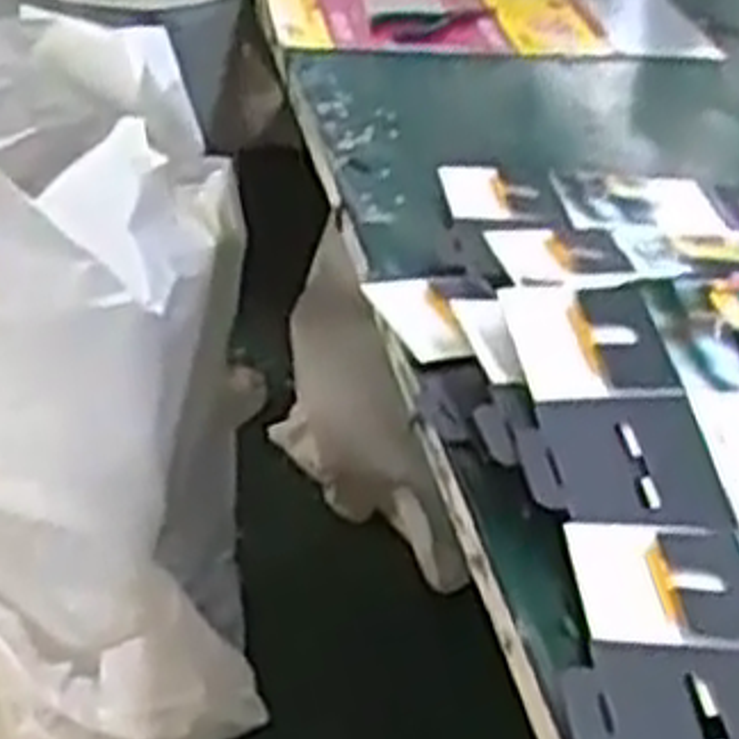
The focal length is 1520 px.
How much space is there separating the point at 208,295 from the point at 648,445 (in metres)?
0.66

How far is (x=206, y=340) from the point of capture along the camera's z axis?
4.242ft

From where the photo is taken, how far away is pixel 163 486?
1291mm

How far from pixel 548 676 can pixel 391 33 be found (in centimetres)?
84.9

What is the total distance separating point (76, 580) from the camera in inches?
49.63

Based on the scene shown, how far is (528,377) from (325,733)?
1307mm

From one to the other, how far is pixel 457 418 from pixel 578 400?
61 mm

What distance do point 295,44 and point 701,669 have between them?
812 mm

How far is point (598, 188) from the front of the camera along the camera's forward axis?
3.189 feet

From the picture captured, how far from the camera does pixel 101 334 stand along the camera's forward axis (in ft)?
3.90

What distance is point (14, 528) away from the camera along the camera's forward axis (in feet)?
4.00

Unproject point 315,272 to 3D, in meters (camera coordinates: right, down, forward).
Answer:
(-0.067, -0.120, 1.878)

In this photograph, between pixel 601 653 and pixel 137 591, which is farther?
pixel 137 591

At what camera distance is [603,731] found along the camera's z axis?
0.53 m

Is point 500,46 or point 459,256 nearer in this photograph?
point 459,256

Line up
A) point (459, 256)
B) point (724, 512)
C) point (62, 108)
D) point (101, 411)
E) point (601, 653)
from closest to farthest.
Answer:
point (601, 653) < point (724, 512) < point (459, 256) < point (101, 411) < point (62, 108)

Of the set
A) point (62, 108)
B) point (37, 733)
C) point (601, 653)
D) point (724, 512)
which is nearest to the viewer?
point (601, 653)

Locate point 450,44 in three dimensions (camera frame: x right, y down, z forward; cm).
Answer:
(6.8, -27.4, 128.5)

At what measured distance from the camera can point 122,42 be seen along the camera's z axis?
1.31 m

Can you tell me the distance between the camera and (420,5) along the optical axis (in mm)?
1343

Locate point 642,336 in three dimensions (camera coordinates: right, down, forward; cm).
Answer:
(12.5, -1.5, 70.6)

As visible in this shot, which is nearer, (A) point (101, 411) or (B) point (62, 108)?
(A) point (101, 411)

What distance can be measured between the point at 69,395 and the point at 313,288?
68.9cm
